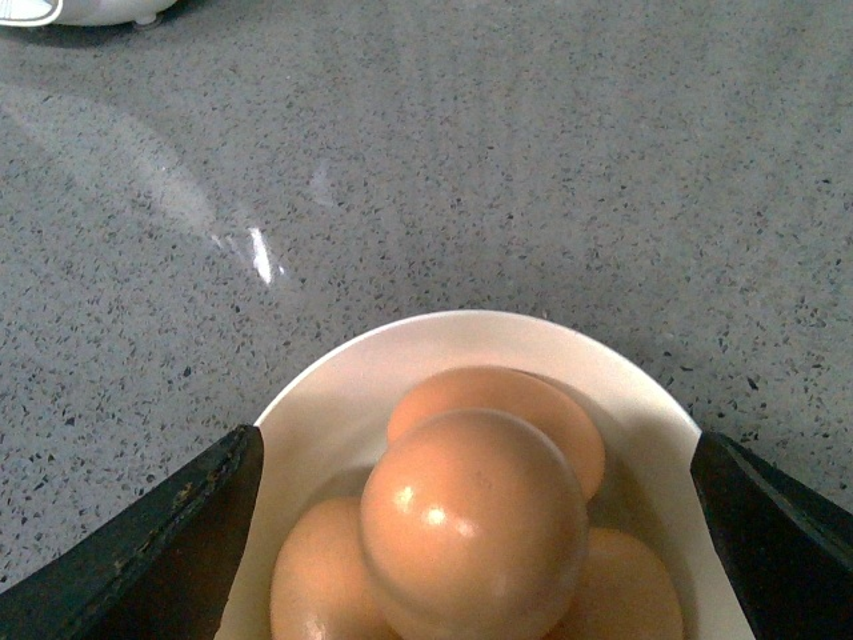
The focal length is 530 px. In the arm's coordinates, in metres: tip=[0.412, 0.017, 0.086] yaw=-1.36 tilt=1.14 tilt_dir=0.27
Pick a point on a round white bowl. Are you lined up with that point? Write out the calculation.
Round white bowl: pixel (321, 402)
Going straight down, the gripper lands at: (468, 445)
Error right in the picture ≈ -0.039 m
Error up in the picture ≈ 0.024 m
Picture right, in the arm's axes = (cos(yaw), sin(yaw)) = (cos(-1.36), sin(-1.36)) = (0.209, -0.978)
Picture up, in the arm's axes = (-sin(yaw), cos(yaw)) = (0.978, 0.209)
Move = error right × picture right + error up × picture up = -0.039 × (0.209, -0.978) + 0.024 × (0.978, 0.209) = (0.015, 0.043) m
Goal = tip + move = (0.412, 0.017) + (0.015, 0.043) = (0.427, 0.060) m
Length of the move = √(0.015² + 0.043²) = 0.046 m
Lined up (within 0.02 m)? 0.046 ≥ 0.02, so no
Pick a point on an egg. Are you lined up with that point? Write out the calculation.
Egg: pixel (473, 527)
Going straight down, the gripper lands at: (468, 445)
Error right in the picture ≈ 0.000 m
Error up in the picture ≈ -0.017 m
Picture right, in the arm's axes = (cos(yaw), sin(yaw)) = (cos(-1.36), sin(-1.36)) = (0.209, -0.978)
Picture up, in the arm's axes = (-sin(yaw), cos(yaw)) = (0.978, 0.209)
Move = error right × picture right + error up × picture up = 0.000 × (0.209, -0.978) + (-0.017) × (0.978, 0.209) = (-0.017, -0.004) m
Goal = tip + move = (0.412, 0.017) + (-0.017, -0.004) = (0.395, 0.013) m
Length of the move = √((-0.017)² + (-0.004)²) = 0.017 m
Lined up (within 0.02 m)? 0.017 < 0.02, so yes
